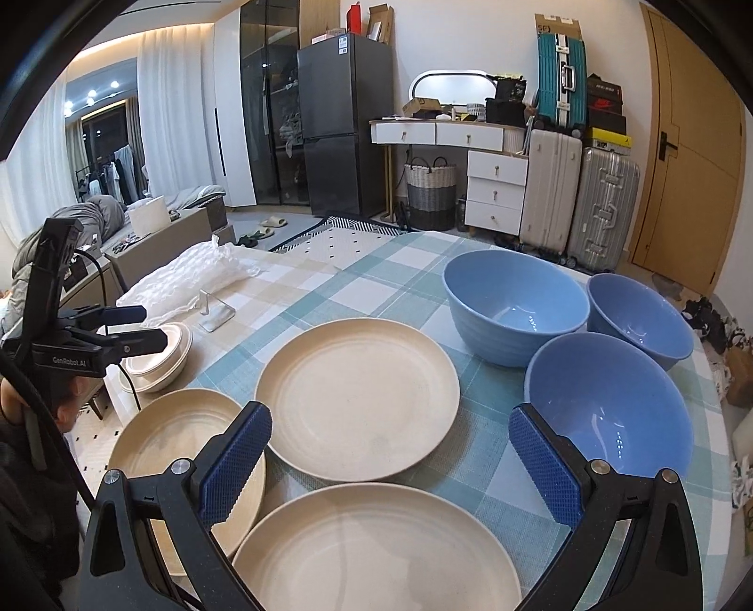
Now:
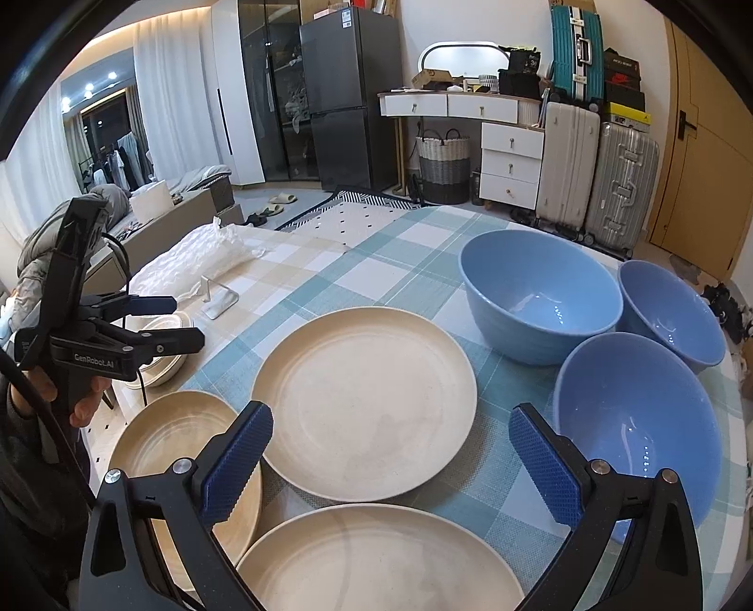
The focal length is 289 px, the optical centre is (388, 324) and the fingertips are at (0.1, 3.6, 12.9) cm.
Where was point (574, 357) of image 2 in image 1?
[541, 355]
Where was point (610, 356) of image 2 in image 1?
[577, 353]
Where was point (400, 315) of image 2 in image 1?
[390, 325]
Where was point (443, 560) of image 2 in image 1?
[437, 539]
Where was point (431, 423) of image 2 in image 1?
[419, 417]
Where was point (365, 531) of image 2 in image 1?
[360, 512]
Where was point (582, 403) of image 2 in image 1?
[555, 397]
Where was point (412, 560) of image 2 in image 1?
[408, 540]
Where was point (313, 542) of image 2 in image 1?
[310, 524]
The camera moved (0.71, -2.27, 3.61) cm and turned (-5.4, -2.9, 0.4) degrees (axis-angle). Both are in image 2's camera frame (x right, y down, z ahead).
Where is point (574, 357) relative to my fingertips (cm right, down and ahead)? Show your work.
In image 1: (541, 355)
Lens distortion: too large to triangulate
Estimated depth ≈ 18.2 cm
Right of the camera ≈ 13.8 cm
Down from the camera ≈ 2.5 cm
From the fingertips = (right, down, depth) - fingertips = (13.8, 2.5, 18.2) - (0.1, 3.6, 12.9) = (13.7, -1.1, 5.3) cm
If I closed now, would that point be between the fingertips? no
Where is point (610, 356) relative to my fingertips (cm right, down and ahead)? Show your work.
In image 1: (577, 353)
Lens distortion: too large to triangulate
Estimated depth ≈ 18.8 cm
Right of the camera ≈ 18.6 cm
Down from the camera ≈ 2.7 cm
From the fingertips = (right, down, depth) - fingertips = (18.6, 2.7, 18.8) - (0.1, 3.6, 12.9) = (18.5, -0.9, 5.9) cm
If I closed now, would that point be between the fingertips? no
